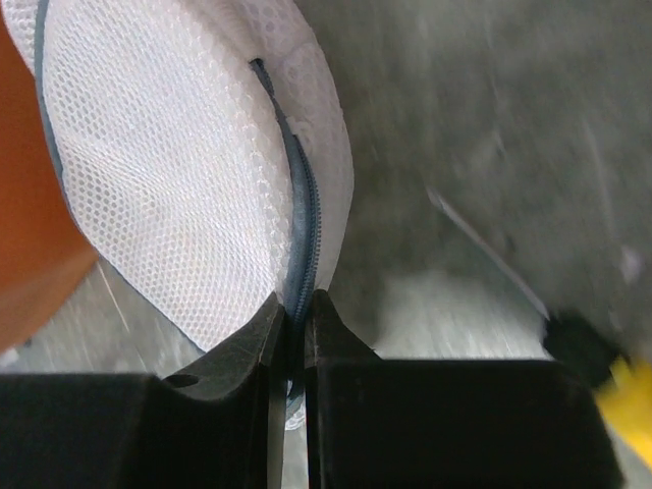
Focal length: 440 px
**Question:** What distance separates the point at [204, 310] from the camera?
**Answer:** 182 millimetres

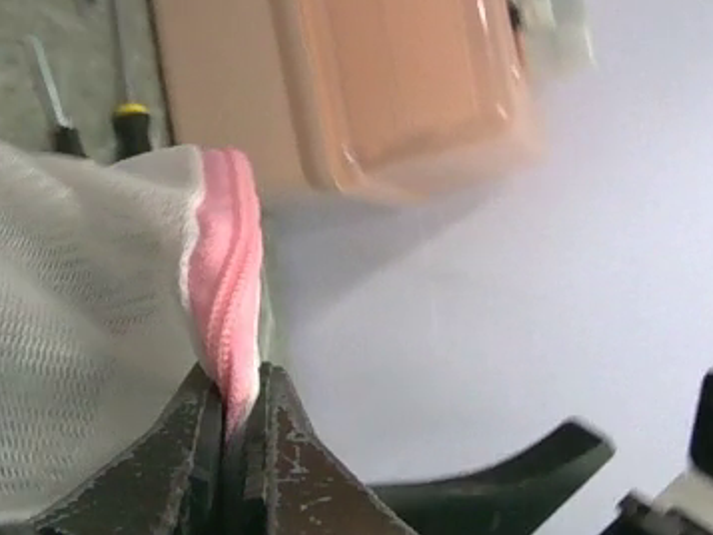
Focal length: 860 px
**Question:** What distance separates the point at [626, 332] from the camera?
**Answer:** 667 millimetres

